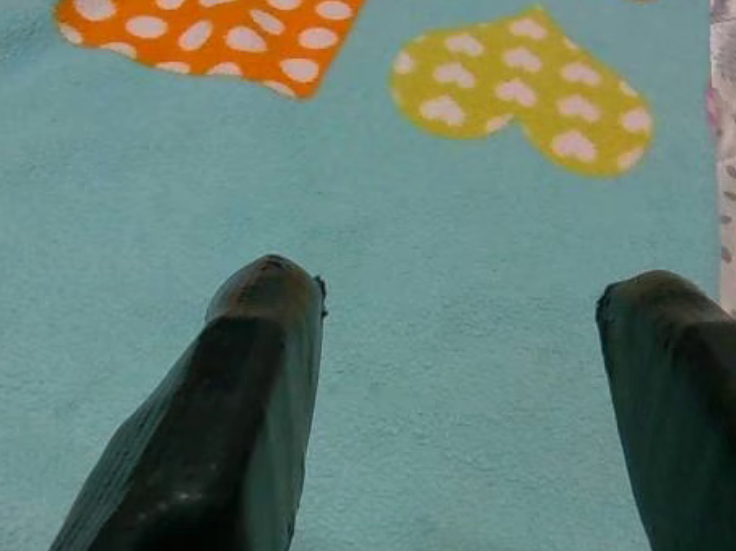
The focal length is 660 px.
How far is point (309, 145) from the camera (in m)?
0.28
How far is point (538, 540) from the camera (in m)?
0.20
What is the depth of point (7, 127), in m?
0.27
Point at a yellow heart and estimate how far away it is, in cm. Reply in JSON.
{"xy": [523, 82], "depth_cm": 33.2}
